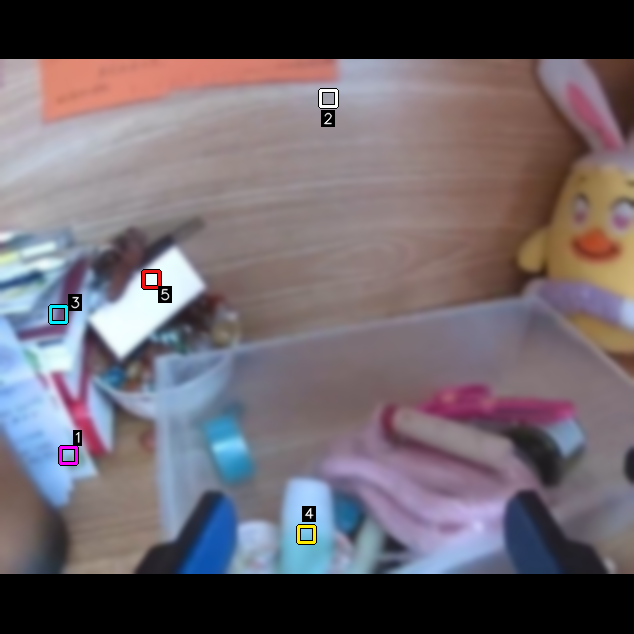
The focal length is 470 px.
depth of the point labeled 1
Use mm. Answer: 260 mm
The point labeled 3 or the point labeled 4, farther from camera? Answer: the point labeled 3
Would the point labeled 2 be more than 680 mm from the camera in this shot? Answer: no
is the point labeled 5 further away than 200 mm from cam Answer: yes
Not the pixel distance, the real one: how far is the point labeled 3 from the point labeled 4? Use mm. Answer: 176 mm
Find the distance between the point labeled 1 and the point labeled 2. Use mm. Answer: 301 mm
